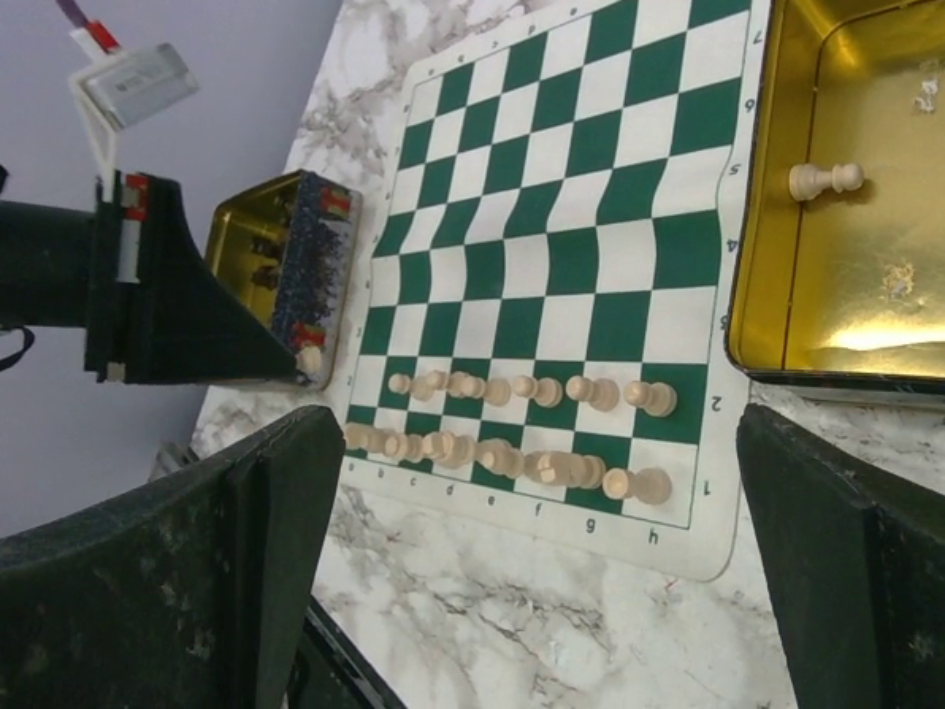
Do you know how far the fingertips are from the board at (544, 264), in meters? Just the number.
0.259
